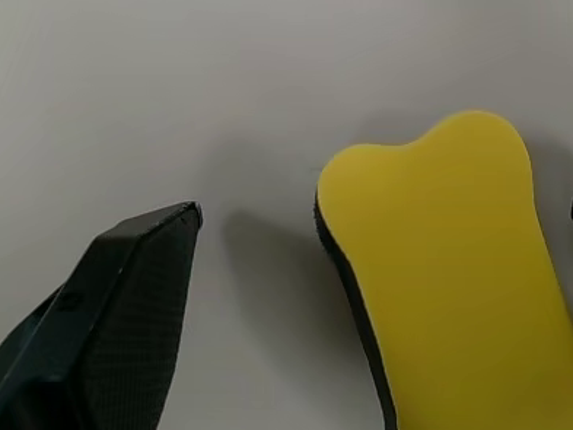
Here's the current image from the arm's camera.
Checking: how far is the spot at 295,395 from my camera right now?
A. 2.5 inches
B. 4.5 inches
C. 1.3 inches
Answer: B. 4.5 inches
Checking: how far is the spot at 499,112 from my camera right now?
A. 9.3 inches
B. 19.6 inches
C. 4.5 inches
D. 2.1 inches
Answer: C. 4.5 inches
Checking: how far is the spot at 161,292 from my camera right now?
A. 6.5 inches
B. 24.2 inches
C. 12.5 inches
D. 3.4 inches
Answer: D. 3.4 inches
Checking: how far is the spot at 168,286 from my camera right now?
A. 3.5 inches
B. 2.2 inches
Answer: A. 3.5 inches
Checking: how far is the spot at 182,137 from my camera right now?
A. 4.7 inches
B. 2.4 inches
Answer: A. 4.7 inches
Checking: how far is the spot at 506,352 from my camera right now?
A. 5.3 inches
B. 3.8 inches
C. 7.5 inches
Answer: B. 3.8 inches
Find the depth of the spot at 492,130.
A. 9.2 inches
B. 5.9 inches
C. 3.8 inches
Answer: C. 3.8 inches
what's the real distance the spot at 499,112 to the spot at 492,130
A. 1.9 inches
B. 1.2 inches
C. 0.7 inches
D. 3.2 inches
Answer: C. 0.7 inches
